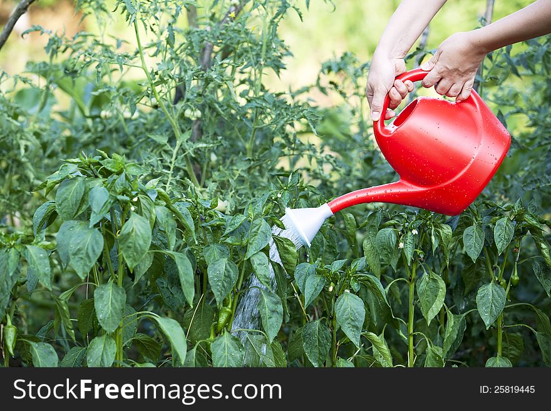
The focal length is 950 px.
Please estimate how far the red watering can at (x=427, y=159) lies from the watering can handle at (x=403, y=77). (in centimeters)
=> 17 centimeters
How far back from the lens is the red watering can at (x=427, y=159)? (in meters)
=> 1.90 meters
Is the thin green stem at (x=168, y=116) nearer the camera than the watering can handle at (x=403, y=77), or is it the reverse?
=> the watering can handle
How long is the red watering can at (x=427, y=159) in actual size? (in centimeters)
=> 46 centimeters
